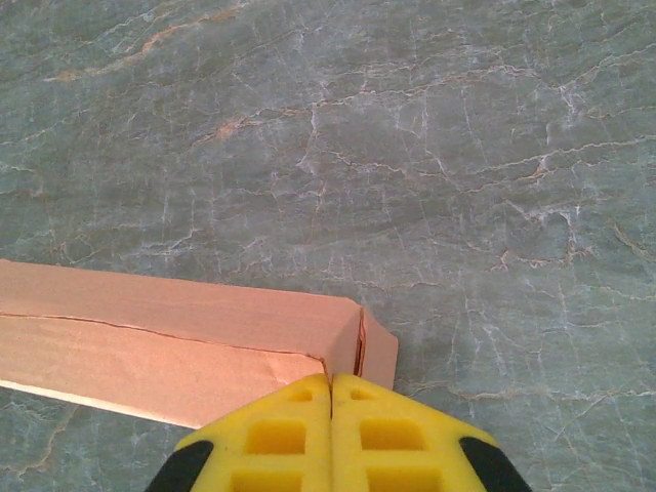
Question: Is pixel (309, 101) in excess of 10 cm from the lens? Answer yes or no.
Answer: yes

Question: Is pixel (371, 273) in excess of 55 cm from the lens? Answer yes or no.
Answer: no

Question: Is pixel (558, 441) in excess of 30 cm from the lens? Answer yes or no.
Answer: no

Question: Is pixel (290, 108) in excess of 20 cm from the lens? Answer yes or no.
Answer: yes

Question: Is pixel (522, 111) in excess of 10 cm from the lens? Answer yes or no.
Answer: yes

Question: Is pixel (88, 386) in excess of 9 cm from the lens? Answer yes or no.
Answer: yes

